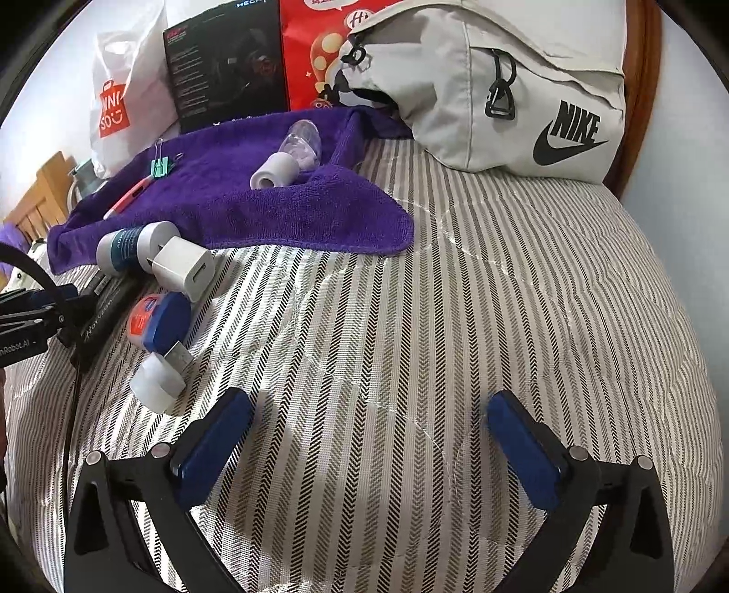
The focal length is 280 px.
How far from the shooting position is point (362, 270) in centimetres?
15.2

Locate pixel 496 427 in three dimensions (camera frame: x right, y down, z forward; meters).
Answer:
(0.049, 0.045, 0.094)

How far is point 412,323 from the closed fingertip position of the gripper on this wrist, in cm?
3.6

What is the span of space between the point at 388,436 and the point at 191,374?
97mm

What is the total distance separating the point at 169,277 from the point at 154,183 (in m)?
0.243

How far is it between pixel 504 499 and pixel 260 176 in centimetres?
23.4

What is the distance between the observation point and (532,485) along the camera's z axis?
0.063 m

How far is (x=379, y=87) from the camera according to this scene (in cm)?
19.5

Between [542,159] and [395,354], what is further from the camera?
[542,159]

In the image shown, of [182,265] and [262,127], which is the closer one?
[182,265]

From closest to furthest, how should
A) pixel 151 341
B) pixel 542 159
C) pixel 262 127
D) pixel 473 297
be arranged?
pixel 151 341 < pixel 473 297 < pixel 542 159 < pixel 262 127

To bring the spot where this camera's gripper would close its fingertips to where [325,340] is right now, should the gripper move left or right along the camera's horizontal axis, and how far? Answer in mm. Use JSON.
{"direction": "left", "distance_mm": 21}

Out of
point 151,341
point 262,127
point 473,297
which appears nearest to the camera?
point 151,341

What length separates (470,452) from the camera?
0.096 m

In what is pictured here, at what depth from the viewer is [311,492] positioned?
0.286 feet

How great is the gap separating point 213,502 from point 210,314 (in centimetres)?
9.7

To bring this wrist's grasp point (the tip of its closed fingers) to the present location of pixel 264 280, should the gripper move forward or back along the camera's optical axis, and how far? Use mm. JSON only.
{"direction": "forward", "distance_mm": 20}

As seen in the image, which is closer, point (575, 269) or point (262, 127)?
point (575, 269)

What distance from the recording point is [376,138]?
0.280 m

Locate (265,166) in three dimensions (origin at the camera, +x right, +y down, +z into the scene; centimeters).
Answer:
(-7.6, -10.5, 17.5)

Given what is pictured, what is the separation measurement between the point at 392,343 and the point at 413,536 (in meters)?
0.083

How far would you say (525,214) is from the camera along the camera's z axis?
0.633 ft

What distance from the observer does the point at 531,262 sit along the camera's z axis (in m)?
0.160

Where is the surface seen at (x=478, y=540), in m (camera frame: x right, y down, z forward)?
(0.041, 0.087, 0.074)

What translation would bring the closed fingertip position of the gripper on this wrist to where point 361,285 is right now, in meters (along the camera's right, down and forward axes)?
(-0.006, -0.050, 0.017)

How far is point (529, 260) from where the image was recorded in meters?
0.161
